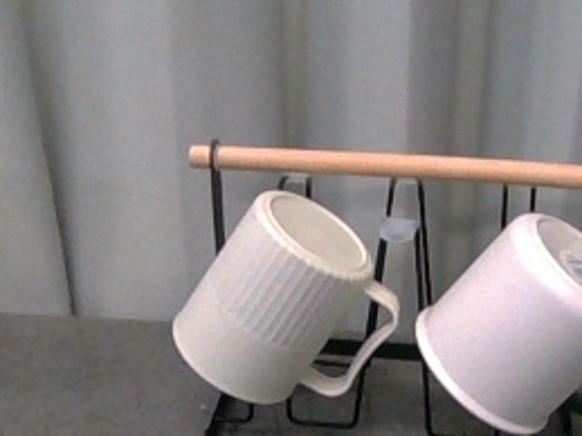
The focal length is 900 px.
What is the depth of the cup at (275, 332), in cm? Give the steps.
Real span ≈ 11.5 cm
Opposite edges: (233, 394), (349, 228)
Apparent span = √((349 − 233)² + (394 − 228)²) = 203 px
Distance from the camera = focal length × real span / apparent span = 900 × 11.5 / 203 = 51.0 cm
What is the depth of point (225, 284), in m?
0.491
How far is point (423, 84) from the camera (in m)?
0.602
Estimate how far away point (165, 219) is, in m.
0.660
